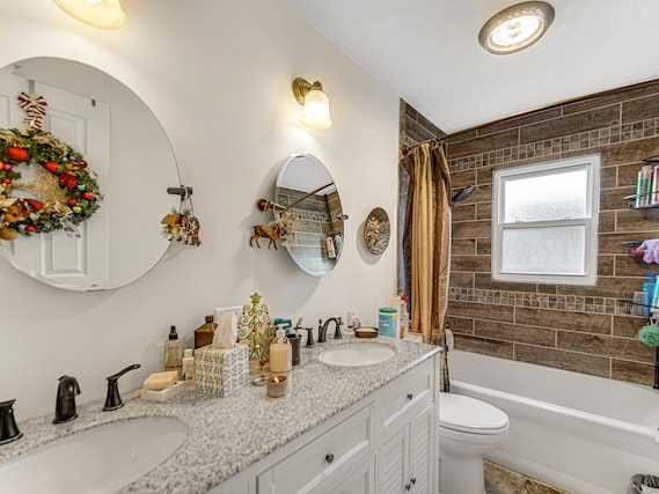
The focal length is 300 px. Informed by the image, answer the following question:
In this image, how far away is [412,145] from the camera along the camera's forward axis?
2.44 metres

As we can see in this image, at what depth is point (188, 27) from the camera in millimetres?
1148

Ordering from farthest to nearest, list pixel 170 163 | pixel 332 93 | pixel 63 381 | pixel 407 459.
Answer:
pixel 332 93, pixel 407 459, pixel 170 163, pixel 63 381

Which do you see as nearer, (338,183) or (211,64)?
(211,64)

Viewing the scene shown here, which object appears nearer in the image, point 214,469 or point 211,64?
point 214,469

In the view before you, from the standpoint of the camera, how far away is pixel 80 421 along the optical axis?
0.80 meters

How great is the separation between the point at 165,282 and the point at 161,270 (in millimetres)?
46

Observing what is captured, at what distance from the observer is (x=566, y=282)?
2.36 metres

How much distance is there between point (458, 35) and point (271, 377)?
1.93 meters

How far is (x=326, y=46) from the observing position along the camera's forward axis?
1.73 m

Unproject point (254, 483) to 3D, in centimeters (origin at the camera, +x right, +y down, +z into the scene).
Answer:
(-17, 54, 70)

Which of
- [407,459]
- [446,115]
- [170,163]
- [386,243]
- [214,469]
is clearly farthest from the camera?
[446,115]

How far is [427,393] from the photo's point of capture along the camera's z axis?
1445mm

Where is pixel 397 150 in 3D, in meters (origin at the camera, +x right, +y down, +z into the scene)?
(0.53, -0.74, 2.31)

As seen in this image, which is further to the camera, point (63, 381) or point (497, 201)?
point (497, 201)

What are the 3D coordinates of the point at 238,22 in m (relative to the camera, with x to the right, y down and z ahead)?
(-0.38, -0.95, 1.31)

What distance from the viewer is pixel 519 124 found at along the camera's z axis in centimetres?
260

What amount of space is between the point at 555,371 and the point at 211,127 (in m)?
2.95

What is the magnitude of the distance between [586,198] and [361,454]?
256cm

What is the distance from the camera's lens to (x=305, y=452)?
823mm

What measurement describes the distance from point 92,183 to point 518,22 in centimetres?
199

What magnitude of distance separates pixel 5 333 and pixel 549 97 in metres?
3.20

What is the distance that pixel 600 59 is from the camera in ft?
5.90
